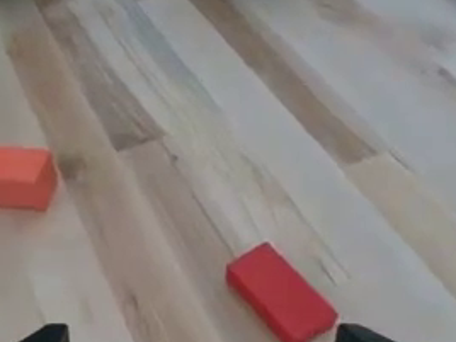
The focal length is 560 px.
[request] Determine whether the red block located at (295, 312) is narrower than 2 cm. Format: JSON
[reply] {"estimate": false}
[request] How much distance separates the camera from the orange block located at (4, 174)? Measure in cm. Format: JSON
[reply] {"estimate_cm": 35.7}
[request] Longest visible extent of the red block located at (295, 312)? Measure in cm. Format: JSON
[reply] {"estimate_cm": 6.1}
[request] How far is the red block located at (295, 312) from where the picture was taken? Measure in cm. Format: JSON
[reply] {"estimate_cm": 29.9}
